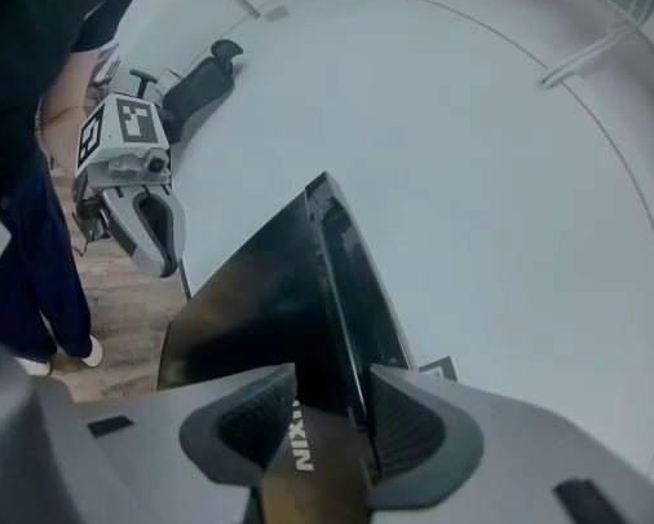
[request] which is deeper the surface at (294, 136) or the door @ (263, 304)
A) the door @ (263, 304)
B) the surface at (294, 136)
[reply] B) the surface at (294, 136)
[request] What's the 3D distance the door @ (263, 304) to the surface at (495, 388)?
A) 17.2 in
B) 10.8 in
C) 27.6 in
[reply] C) 27.6 in
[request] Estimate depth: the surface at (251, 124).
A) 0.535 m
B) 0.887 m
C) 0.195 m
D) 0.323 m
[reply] B) 0.887 m
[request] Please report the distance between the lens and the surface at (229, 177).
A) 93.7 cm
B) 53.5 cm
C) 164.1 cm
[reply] A) 93.7 cm
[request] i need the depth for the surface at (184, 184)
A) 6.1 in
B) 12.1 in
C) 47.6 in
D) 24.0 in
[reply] C) 47.6 in
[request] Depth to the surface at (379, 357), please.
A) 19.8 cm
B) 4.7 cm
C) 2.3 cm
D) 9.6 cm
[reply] D) 9.6 cm
